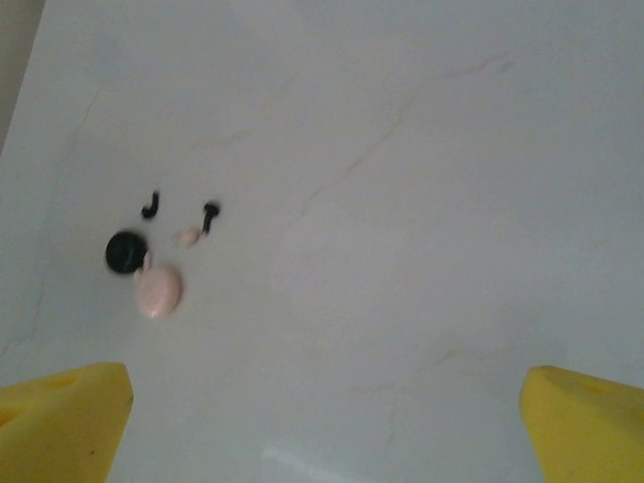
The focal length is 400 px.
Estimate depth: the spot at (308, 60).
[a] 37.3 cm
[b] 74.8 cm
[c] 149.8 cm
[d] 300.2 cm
a
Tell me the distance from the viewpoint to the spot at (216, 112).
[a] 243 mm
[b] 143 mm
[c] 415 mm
c
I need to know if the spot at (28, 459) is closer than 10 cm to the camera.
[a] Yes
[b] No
a
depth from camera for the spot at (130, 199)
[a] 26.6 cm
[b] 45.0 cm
b
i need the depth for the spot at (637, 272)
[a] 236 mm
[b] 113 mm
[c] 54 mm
a
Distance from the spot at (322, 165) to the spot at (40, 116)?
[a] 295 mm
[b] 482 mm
b
